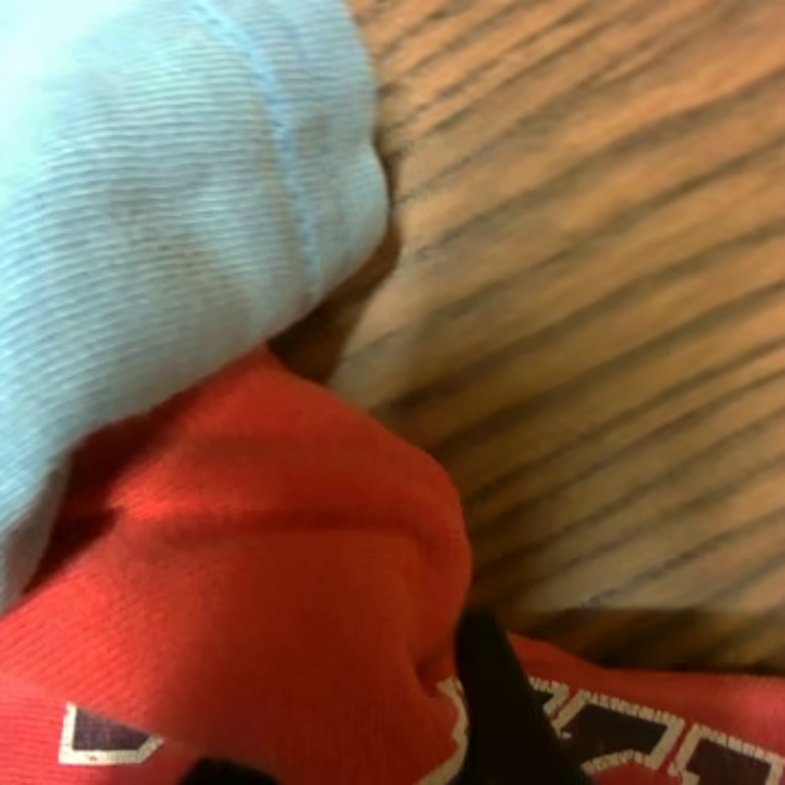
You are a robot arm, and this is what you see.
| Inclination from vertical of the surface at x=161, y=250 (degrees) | 49 degrees |
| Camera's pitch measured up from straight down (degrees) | 3 degrees |
